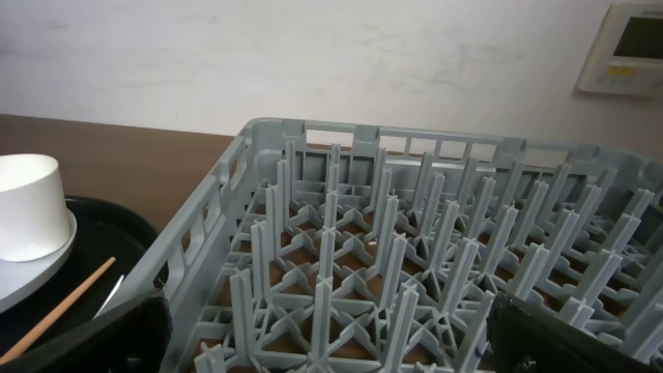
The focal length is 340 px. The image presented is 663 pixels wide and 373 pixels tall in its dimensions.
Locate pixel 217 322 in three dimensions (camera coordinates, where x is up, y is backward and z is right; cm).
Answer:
(-10.7, -26.1, -8.7)

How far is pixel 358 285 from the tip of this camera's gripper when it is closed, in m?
0.219

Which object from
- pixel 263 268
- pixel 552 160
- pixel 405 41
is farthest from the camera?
pixel 405 41

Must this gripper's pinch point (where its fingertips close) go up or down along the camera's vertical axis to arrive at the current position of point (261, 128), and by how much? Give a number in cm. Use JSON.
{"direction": "up", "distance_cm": 10.7}

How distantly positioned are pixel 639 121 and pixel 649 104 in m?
0.030

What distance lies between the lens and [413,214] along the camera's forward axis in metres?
0.415

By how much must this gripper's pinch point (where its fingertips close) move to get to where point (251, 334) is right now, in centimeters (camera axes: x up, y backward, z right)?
(-7.1, -14.2, -5.5)

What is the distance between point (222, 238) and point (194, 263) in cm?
5.1

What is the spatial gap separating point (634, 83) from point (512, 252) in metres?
0.406

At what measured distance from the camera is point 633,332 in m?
0.265

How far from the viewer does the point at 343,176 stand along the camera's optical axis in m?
0.451

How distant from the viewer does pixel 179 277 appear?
0.768 feet

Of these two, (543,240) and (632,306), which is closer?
(632,306)

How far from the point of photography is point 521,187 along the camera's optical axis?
16.91 inches

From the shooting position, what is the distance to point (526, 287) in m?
0.286

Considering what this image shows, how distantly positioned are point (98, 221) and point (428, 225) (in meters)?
0.375

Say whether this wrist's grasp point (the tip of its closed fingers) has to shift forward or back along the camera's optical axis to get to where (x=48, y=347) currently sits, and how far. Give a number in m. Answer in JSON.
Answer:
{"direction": "back", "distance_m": 0.034}

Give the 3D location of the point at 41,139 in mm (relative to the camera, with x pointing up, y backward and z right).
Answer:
(80, -576, -496)

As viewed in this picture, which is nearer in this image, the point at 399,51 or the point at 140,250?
the point at 140,250

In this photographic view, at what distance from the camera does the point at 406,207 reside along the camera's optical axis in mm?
430

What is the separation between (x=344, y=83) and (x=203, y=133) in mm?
284

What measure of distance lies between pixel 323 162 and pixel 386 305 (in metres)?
0.216

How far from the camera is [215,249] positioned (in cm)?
29.3

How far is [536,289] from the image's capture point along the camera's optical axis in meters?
0.322

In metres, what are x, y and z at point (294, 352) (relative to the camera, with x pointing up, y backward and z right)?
(-0.125, -0.251, -0.025)

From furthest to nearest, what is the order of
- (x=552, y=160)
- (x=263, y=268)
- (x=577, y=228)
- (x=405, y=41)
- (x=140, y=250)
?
(x=405, y=41) → (x=552, y=160) → (x=577, y=228) → (x=140, y=250) → (x=263, y=268)

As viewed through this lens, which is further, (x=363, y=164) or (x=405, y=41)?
(x=405, y=41)
